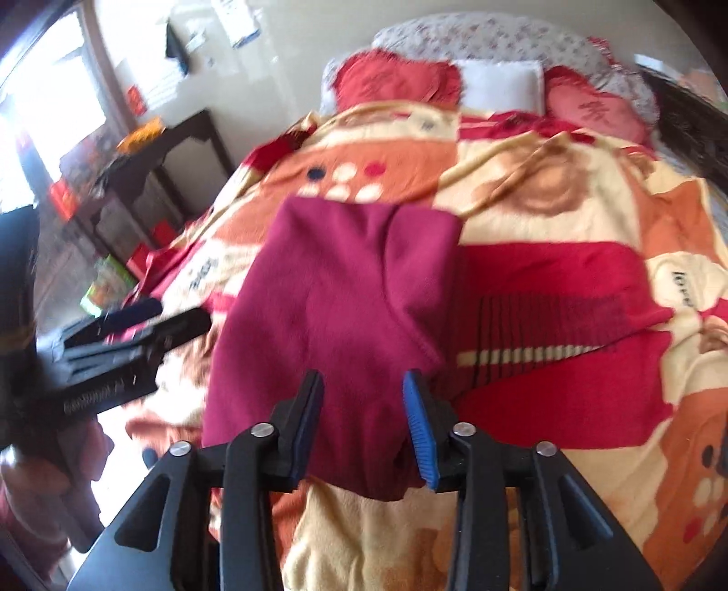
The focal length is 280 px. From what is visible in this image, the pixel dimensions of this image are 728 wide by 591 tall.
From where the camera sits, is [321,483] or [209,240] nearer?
[321,483]

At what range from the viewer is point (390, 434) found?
0.435 ft

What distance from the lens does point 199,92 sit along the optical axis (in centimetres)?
116.4

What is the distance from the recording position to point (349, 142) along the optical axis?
1.416 feet

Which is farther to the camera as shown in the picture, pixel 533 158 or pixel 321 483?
pixel 533 158

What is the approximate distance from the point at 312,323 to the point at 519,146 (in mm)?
367

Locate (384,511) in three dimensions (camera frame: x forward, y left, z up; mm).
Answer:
(149, -13, -135)

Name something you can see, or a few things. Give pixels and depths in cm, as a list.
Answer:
- garment (337, 291): 20.4 cm

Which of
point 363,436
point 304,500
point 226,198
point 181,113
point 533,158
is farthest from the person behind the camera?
point 181,113

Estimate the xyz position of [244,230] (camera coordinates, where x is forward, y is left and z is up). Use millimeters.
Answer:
(388, 183, 114)

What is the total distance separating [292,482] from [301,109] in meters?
1.66

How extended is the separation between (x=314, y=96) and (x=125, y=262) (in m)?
1.78

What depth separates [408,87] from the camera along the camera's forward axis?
639 mm

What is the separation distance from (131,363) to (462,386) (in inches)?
7.89

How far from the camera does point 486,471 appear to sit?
0.192 ft

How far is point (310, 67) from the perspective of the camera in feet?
3.33

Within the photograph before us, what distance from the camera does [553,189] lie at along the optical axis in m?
0.26

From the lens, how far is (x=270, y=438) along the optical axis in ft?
0.23
